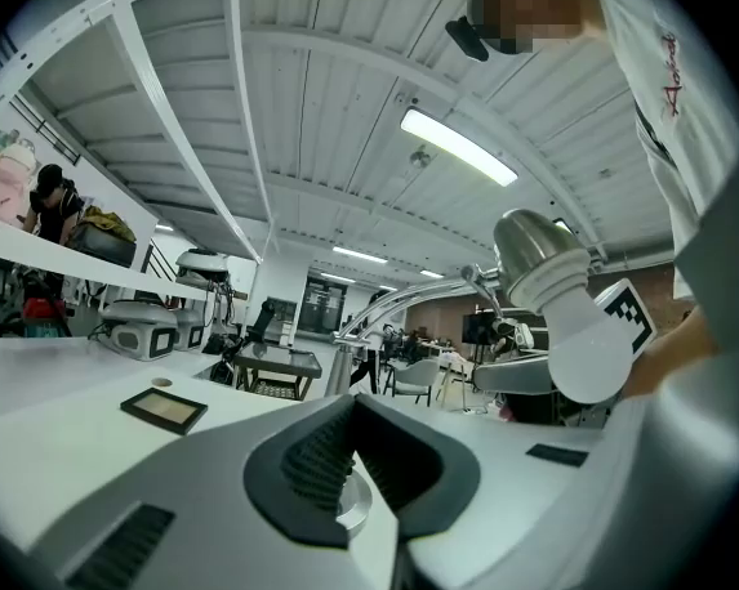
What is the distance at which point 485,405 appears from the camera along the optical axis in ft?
8.767

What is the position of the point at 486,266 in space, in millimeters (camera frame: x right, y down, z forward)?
(2758, -671, 4250)

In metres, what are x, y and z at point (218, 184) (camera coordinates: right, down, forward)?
(-1.126, -0.849, 1.105)

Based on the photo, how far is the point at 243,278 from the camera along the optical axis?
4.390 m

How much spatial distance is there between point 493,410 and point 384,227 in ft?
11.483

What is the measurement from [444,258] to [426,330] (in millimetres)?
2199

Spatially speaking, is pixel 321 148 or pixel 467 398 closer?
pixel 321 148

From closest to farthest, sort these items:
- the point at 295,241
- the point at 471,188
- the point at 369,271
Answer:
1. the point at 471,188
2. the point at 295,241
3. the point at 369,271

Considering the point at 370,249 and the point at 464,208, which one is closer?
the point at 464,208

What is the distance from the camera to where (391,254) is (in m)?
4.632

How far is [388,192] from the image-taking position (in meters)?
2.377

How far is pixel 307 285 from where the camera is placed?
4.788m

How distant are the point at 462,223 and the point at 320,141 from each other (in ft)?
7.957

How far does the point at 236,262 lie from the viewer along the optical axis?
4308 millimetres

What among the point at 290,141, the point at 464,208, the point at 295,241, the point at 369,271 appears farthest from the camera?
the point at 369,271

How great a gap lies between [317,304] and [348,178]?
3252 mm

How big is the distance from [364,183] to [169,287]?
2.520 m

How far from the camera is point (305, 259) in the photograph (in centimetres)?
475.6

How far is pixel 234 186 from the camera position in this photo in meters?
1.130

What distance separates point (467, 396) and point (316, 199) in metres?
4.114

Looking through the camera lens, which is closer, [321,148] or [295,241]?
[321,148]

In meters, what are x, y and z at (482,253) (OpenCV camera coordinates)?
(2.189, -0.796, 3.482)

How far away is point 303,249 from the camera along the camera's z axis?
15.572ft
